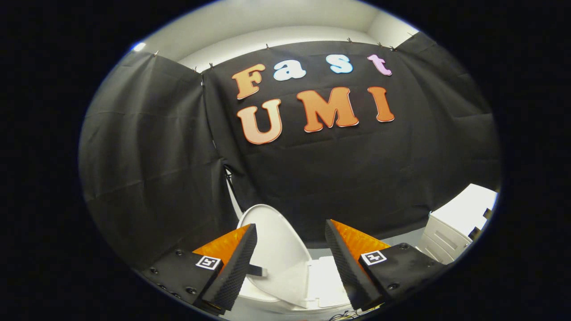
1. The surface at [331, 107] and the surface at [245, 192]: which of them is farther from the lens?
the surface at [245, 192]
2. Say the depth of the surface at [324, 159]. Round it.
103 cm
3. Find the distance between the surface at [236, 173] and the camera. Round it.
120 cm
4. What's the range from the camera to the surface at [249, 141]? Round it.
111 cm
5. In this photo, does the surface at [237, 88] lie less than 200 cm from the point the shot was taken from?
yep
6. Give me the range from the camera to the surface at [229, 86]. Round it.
102 cm
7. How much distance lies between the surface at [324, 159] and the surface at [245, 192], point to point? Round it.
77 cm
